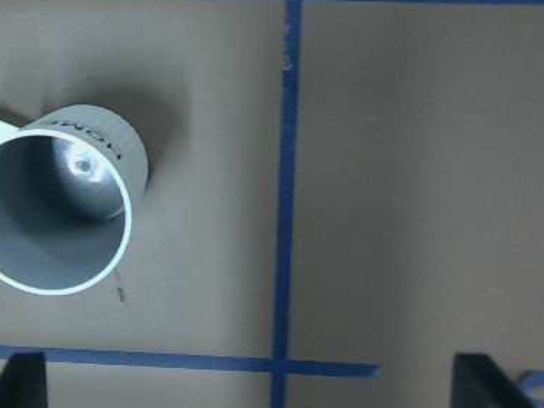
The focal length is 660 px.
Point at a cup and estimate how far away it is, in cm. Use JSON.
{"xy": [50, 188], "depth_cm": 36.9}
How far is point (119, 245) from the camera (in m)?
0.322
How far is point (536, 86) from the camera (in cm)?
34.6
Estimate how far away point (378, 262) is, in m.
0.375
